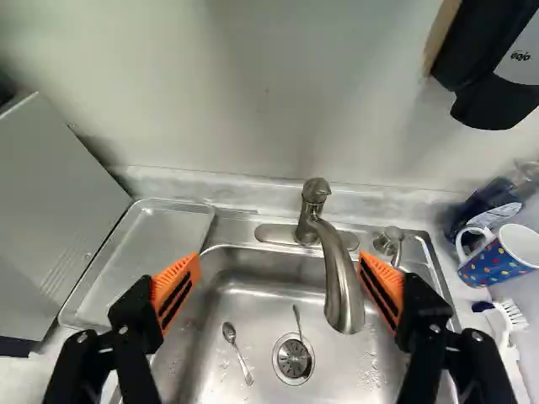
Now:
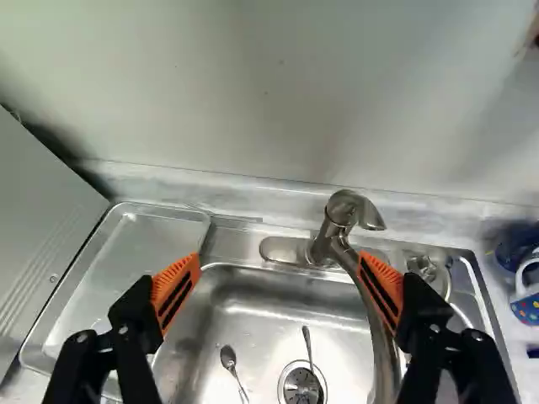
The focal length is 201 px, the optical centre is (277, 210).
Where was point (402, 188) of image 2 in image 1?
[364, 181]
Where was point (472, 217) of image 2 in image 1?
[420, 203]
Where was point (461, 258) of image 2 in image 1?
[416, 237]
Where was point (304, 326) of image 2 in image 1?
[294, 303]
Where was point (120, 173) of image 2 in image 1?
[143, 175]
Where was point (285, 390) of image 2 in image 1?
[279, 359]
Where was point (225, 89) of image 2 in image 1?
[229, 110]
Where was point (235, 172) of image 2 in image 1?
[235, 172]
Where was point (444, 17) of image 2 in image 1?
[367, 63]
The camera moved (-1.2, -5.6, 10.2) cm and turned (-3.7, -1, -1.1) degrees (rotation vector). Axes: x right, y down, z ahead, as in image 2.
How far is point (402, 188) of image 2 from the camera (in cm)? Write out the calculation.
Same point in image 1: (364, 181)
Lens distortion: small
With the camera's turn undone = (364, 181) rotated by (3.7, 1, 1.1) degrees = (370, 169)
Parallax in x = 370 − 402 = -32 px
Pixels from centre = 370 − 277 = 93 px
Depth = (focal length × move right − pixels from centre × move ahead) / parallax = (201 × (-1.2) − 93 × 10.2) / (-32) = (-241.2 − 948.6) / (-32) = -1189.8 / (-32) = 37.2 cm
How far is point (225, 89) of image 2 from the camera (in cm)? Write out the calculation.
Same point in image 1: (229, 110)
Lens distortion: small
With the camera's turn undone = (229, 110) rotated by (3.7, 1, 1.1) degrees = (233, 93)
Parallax in x = 233 − 225 = 8 px, too small to triangulate
Estimated depth ≈ 26.9 cm
